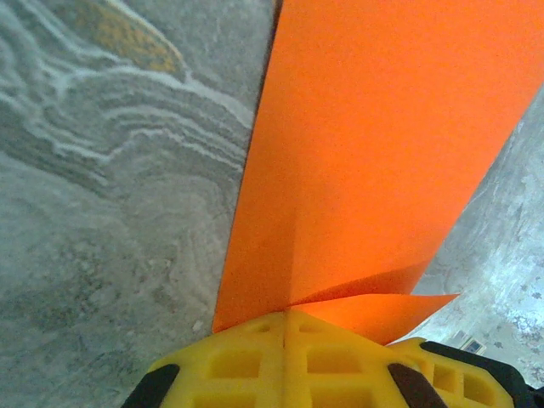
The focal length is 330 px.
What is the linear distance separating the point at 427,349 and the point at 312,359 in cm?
9.3

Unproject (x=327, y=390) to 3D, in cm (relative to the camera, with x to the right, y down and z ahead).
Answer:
(0.9, 3.2, 5.7)

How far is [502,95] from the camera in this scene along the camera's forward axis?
105 millimetres

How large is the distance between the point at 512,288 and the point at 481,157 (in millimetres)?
378

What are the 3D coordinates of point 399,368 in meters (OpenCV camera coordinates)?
(0.023, 0.030, 0.061)

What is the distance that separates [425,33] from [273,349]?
72mm

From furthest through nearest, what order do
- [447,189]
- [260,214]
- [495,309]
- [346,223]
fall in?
1. [495,309]
2. [447,189]
3. [346,223]
4. [260,214]

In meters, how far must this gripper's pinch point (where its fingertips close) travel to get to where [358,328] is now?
0.041

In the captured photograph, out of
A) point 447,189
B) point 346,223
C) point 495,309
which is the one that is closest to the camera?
point 346,223

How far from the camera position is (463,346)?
38.2 centimetres

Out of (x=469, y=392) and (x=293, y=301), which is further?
(x=469, y=392)

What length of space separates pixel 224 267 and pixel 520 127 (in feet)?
0.446

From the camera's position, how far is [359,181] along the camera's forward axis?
80mm

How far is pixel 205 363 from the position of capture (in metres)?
0.065

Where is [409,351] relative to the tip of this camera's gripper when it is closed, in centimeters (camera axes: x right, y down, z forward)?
(5.4, 2.6, 4.5)

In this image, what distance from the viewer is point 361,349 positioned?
6.8 centimetres

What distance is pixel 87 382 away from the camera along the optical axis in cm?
6.1

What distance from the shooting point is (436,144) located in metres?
0.095

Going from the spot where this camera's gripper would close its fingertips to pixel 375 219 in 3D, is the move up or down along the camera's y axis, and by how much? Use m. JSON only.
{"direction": "up", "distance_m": 0.031}

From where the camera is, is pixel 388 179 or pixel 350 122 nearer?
pixel 350 122

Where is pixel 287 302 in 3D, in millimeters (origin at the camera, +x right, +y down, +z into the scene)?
(3, 26, 89)

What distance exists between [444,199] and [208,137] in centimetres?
9.8

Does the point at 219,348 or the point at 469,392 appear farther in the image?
the point at 469,392

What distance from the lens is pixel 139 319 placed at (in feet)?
0.200

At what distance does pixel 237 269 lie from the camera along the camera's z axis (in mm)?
71

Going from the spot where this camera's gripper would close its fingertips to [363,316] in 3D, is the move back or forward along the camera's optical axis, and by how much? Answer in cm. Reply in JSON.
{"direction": "forward", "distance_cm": 2.5}
